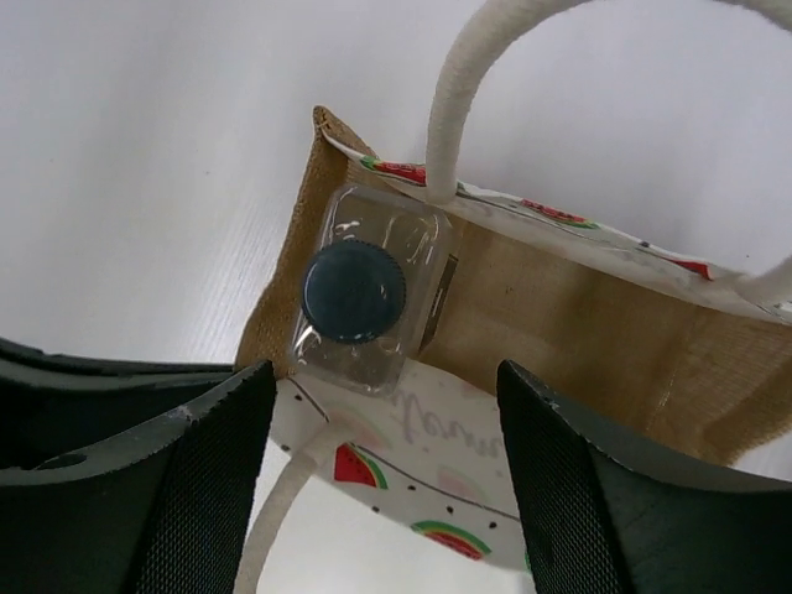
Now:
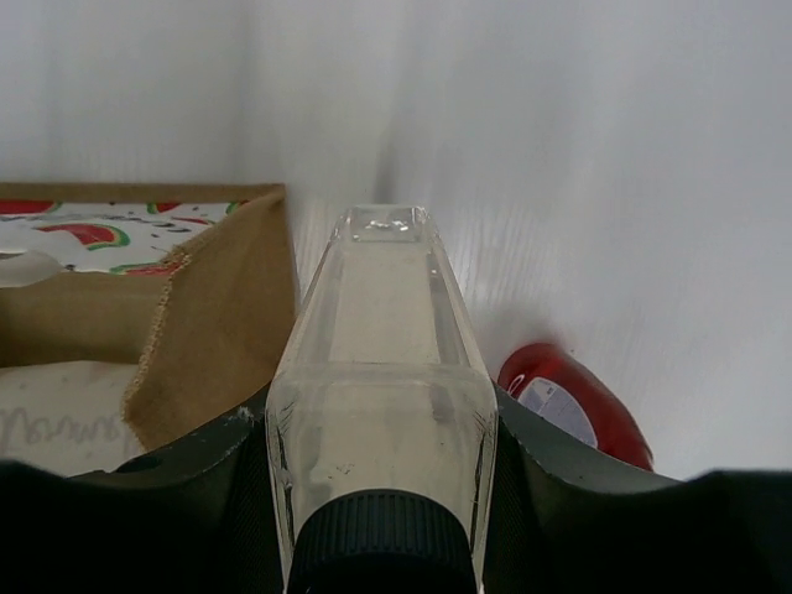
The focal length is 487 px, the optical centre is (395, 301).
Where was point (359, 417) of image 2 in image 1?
moved
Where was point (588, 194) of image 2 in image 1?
out of view
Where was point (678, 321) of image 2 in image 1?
out of view
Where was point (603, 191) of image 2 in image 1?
out of view
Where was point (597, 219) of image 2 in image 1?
out of view
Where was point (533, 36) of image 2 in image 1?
out of view
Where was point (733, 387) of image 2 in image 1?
out of view
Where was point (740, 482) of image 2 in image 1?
on the gripper
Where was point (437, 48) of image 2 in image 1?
out of view
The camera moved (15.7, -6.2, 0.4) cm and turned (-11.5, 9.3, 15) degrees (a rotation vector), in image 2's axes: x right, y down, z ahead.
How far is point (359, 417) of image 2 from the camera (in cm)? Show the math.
Match in image 1: it moved, so can't triangulate
Depth ~ 9.2 cm
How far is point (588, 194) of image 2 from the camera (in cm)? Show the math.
Match in image 1: out of view, so can't triangulate
Depth ~ 31.5 cm
